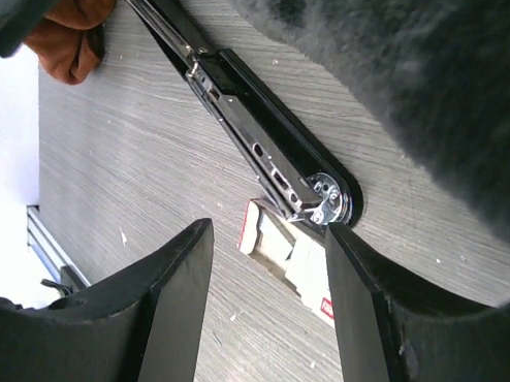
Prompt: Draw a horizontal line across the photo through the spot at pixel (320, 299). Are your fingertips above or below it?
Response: The fingertips appear above the spot at pixel (320, 299) in the photo.

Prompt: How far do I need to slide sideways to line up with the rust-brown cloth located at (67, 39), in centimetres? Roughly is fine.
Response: It's 21 centimetres left.

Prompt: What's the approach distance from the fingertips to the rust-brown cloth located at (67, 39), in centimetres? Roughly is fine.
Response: That'd be 29 centimetres.

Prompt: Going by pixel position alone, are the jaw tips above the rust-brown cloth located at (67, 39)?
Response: No.

